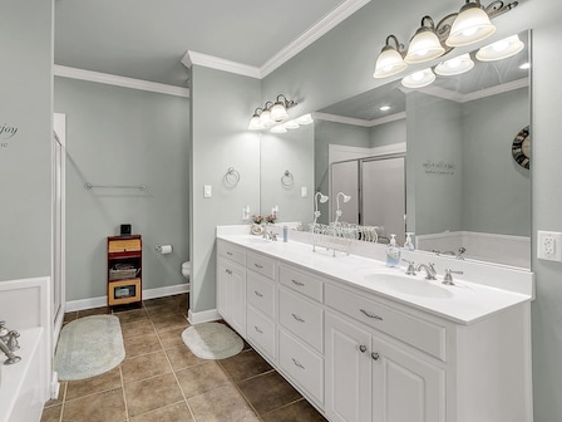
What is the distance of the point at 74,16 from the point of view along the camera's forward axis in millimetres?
2103

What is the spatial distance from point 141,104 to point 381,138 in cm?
292

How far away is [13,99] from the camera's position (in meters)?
1.59

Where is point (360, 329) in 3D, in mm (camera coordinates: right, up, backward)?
(365, -553, -1490)

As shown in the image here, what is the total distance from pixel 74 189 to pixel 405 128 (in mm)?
3347

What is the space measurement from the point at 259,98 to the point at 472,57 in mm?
2202

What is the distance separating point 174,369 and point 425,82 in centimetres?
256

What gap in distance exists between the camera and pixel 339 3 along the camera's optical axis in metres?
2.13

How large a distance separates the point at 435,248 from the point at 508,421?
762 mm

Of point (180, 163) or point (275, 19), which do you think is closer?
point (275, 19)

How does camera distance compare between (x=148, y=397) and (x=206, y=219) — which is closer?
(x=148, y=397)

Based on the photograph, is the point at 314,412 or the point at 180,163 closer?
the point at 314,412

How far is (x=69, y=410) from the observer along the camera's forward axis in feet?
5.81

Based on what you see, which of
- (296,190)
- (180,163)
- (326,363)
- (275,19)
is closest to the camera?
(326,363)

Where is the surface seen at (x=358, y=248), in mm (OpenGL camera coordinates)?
(535, -252, -2200)

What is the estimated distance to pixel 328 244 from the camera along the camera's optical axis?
245 cm

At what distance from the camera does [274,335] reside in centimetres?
216

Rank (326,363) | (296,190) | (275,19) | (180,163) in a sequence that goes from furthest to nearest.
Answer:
1. (180,163)
2. (296,190)
3. (275,19)
4. (326,363)

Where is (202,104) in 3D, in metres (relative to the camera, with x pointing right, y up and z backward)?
(-0.82, 1.10, -2.90)

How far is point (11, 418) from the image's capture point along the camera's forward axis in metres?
1.07

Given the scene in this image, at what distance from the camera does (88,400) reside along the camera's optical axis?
6.10 feet

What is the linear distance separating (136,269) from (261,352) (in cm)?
184

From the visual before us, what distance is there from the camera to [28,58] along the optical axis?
1.61 meters
